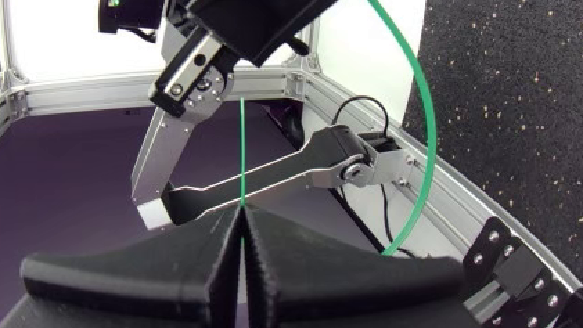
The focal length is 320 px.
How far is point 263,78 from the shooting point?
73.3 cm

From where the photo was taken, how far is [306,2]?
11.5cm

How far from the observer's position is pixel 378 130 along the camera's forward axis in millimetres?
525

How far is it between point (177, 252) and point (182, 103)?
12.3cm

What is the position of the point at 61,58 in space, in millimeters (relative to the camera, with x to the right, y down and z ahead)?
(-512, -228, 539)

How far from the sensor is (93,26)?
539 millimetres

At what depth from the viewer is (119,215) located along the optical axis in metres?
1.545

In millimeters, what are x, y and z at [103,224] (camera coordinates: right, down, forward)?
(-983, 353, 1442)

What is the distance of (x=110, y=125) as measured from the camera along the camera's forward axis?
2.343 m

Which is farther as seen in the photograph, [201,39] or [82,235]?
[82,235]

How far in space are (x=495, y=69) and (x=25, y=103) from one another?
0.872 metres

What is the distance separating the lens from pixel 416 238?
511 mm

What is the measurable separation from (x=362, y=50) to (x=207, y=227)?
58.5cm

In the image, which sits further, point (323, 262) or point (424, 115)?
point (424, 115)

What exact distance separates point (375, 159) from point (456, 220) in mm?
150

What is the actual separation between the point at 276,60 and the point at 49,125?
7.246 feet

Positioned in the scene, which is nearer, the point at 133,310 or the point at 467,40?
the point at 133,310

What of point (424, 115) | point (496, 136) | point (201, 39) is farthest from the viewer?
point (424, 115)

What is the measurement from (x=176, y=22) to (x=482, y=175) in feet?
1.288

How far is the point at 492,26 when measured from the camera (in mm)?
305

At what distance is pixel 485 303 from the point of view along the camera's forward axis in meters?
0.243

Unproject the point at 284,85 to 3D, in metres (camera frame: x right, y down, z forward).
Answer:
(-0.015, -0.195, 0.766)

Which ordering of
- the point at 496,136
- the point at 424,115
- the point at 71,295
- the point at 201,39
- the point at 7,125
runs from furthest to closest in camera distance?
1. the point at 7,125
2. the point at 424,115
3. the point at 496,136
4. the point at 201,39
5. the point at 71,295
